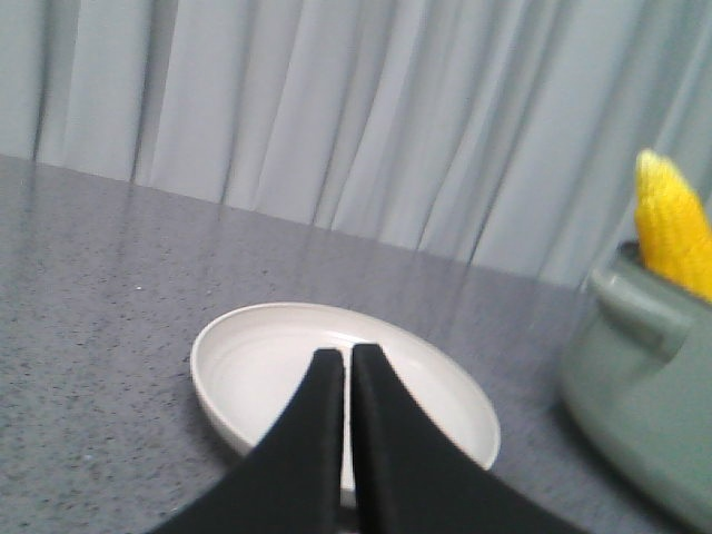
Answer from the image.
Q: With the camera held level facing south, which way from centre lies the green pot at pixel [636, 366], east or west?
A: West
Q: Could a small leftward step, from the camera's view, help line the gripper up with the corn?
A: No
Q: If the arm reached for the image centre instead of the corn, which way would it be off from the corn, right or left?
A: Left
